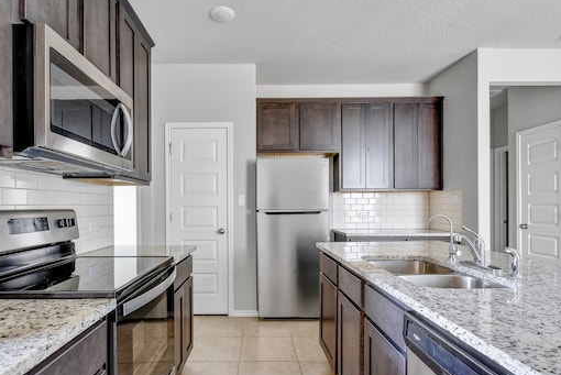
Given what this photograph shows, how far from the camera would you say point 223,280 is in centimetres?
351

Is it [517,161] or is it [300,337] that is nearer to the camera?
[300,337]

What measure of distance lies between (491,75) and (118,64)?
3415 millimetres

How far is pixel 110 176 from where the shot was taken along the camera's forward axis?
1820mm

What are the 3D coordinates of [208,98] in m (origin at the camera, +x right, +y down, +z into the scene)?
(-0.79, -0.96, 3.58)

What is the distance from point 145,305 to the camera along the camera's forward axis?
1.29 meters

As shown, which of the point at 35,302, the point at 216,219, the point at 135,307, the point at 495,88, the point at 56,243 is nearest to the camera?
the point at 35,302

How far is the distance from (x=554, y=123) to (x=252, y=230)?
11.3 ft

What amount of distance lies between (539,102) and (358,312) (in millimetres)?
3821

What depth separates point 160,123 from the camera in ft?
11.6

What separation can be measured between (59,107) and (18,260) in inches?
28.5

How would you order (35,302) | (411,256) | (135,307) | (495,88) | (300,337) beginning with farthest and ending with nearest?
(495,88) > (300,337) > (411,256) > (135,307) > (35,302)

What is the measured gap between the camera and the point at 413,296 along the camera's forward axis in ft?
3.61

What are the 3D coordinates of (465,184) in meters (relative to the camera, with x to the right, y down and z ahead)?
(1.90, -0.03, 3.62)

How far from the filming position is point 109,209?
7.90 ft

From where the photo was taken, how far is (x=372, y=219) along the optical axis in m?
4.34

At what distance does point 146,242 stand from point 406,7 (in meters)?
3.20

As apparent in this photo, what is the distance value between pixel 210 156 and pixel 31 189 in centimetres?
210

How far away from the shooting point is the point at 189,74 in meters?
3.56

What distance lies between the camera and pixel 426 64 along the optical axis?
12.4 feet

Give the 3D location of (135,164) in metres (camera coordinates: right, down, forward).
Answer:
(-0.93, -0.15, 2.08)

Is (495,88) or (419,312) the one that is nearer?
(419,312)

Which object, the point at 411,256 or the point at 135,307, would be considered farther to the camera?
the point at 411,256
